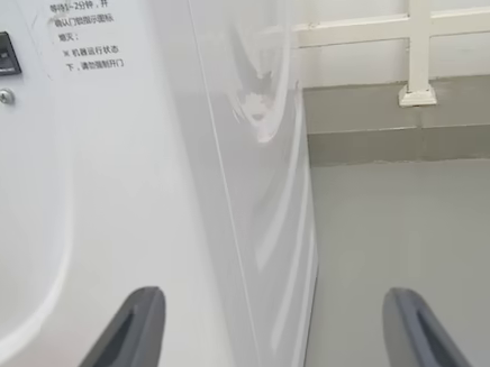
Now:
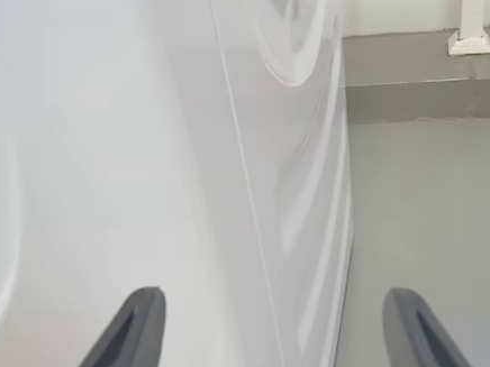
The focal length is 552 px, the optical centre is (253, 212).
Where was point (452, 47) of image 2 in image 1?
[402, 99]
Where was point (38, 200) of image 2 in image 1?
[86, 231]
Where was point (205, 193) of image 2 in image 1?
[205, 226]
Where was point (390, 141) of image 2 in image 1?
[351, 181]
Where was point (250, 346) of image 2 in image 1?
[234, 339]
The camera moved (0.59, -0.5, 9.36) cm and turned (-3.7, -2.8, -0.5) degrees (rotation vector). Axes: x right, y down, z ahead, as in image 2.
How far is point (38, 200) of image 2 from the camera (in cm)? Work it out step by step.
Same point in image 1: (86, 231)
Lens distortion: small
With the camera's turn undone = (86, 231) rotated by (3.7, 2.8, 0.5) degrees = (115, 194)
Disparity in x = 115 - 38 = 77 px
Pixels from centre = 115 - 253 = -138 px
Depth = (focal length * move right - pixels from centre * move ahead) / disparity = (552 * 0.59 - (-138) * 9.36) / 77 = (325.68 - (-1291.68)) / 77 = 1617.36 / 77 = 21.0 cm
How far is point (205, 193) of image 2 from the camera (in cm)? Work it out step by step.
Same point in image 1: (205, 226)
Lens distortion: small
With the camera's turn undone = (205, 226) rotated by (3.7, 2.8, 0.5) degrees = (232, 190)
Disparity in x = 232 - 205 = 27 px
Pixels from centre = 232 - 253 = -21 px
Depth = (focal length * move right - pixels from centre * move ahead) / disparity = (552 * 0.59 - (-21) * 9.36) / 27 = (325.68 - (-196.56)) / 27 = 522.24 / 27 = 19.3 cm
